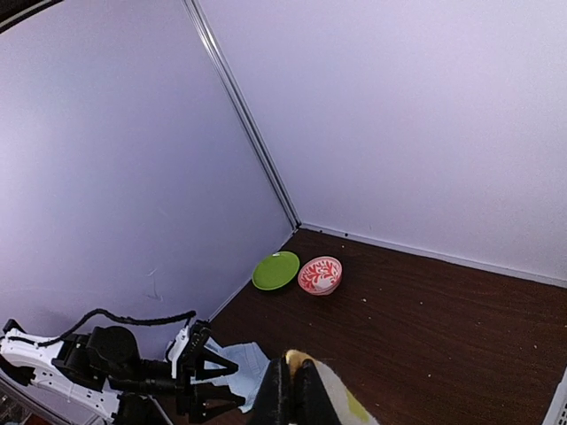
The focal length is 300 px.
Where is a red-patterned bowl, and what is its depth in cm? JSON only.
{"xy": [320, 276], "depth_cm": 77.8}
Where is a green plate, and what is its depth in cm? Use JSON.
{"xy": [276, 270], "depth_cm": 87.8}
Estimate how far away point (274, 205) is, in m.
1.015
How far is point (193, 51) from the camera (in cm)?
72.0
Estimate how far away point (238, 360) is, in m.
0.608
